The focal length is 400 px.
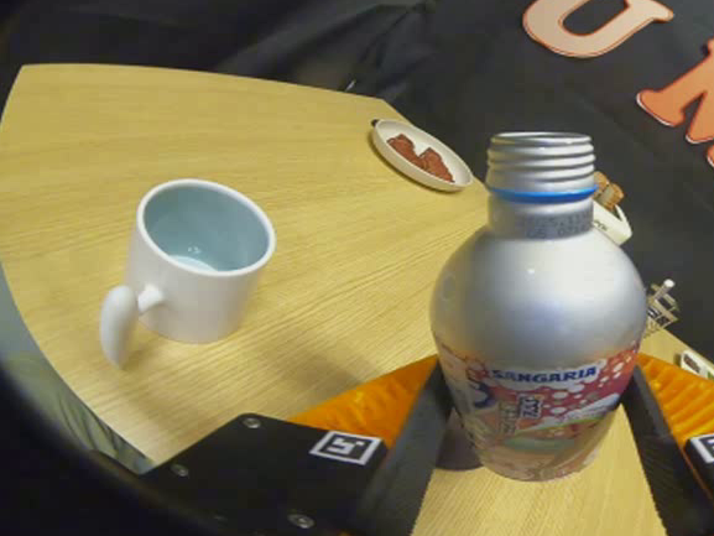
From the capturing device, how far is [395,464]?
8.8 centimetres

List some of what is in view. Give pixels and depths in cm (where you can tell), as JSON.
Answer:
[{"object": "cup", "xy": [192, 260]}, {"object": "bottle", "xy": [536, 313], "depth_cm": 9.2}]

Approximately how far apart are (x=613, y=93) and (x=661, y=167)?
237 mm

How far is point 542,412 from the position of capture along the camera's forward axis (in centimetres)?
10.6

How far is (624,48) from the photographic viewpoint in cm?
63.5

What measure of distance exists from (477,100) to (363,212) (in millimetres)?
640

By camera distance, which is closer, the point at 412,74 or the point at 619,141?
the point at 619,141

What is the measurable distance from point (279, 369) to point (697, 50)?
3.436ft

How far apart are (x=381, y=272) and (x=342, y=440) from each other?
1.152 ft

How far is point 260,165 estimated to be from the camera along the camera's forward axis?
1.460 ft

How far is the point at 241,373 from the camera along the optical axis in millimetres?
248

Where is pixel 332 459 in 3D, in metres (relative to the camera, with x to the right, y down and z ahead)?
(-0.011, 0.051, 0.084)

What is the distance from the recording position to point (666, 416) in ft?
0.263

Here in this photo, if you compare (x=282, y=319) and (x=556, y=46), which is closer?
(x=282, y=319)

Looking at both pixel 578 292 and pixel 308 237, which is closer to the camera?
pixel 578 292

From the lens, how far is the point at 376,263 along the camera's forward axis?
450 mm

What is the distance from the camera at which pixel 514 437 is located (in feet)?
0.393

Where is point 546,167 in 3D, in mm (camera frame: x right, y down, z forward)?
(45, -28, 86)
